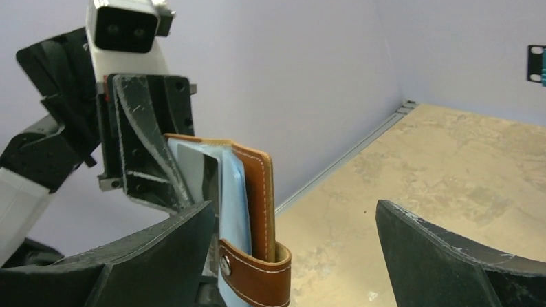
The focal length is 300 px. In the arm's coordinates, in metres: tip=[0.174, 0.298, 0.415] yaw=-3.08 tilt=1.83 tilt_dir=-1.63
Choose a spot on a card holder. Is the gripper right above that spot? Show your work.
Card holder: pixel (256, 272)
Spot straight below the gripper: (293, 209)
Offset right in the picture ≈ -0.021 m
Offset up in the picture ≈ -0.028 m
Picture right, in the arm's axes = (cos(yaw), sin(yaw)) = (cos(-3.08), sin(-3.08)) = (-0.998, -0.062)
Picture up, in the arm's axes = (-sin(yaw), cos(yaw)) = (0.062, -0.998)
Move = offset right × picture right + offset up × picture up = -0.021 × (-0.998, -0.062) + (-0.028) × (0.062, -0.998) = (0.019, 0.029) m
Goal = tip + move = (0.174, 0.298) + (0.019, 0.029) = (0.193, 0.327) m
Distance to move = √(0.019² + 0.029²) = 0.035 m
Lined up (within 0.02 m)? 0.035 ≥ 0.02, so no
